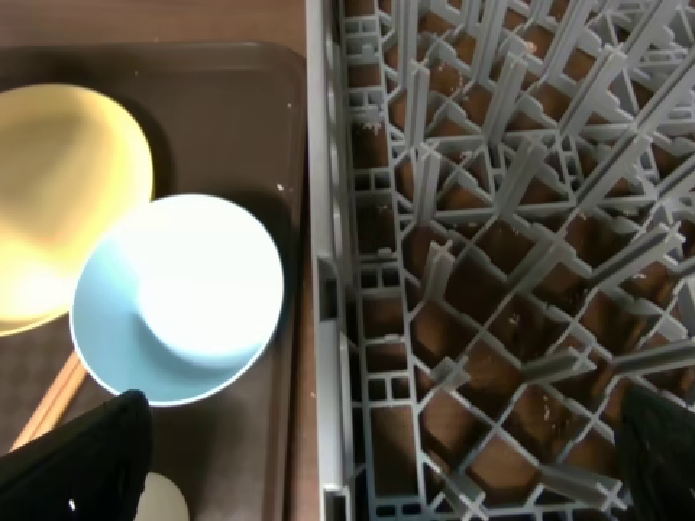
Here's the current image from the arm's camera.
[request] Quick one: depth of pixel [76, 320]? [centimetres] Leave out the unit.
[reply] 26.1
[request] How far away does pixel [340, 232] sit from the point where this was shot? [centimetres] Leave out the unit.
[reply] 22.4
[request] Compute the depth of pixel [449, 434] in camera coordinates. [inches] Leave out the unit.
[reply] 10.6
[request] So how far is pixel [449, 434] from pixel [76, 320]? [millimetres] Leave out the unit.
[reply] 217
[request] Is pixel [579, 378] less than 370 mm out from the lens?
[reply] yes
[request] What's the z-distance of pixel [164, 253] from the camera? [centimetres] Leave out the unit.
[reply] 29.9
